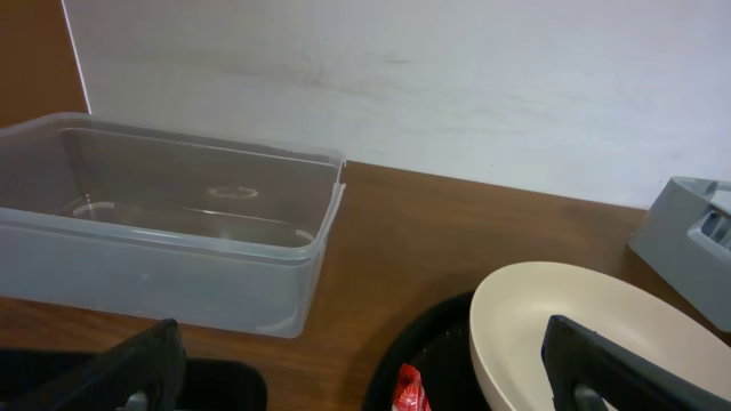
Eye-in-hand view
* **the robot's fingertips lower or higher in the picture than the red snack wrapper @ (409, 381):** higher
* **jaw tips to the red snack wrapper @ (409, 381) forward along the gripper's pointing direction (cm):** 9.9
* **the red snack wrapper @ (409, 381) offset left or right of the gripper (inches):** 1.1 right
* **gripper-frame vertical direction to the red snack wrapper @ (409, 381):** down
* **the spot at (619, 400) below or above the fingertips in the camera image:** below
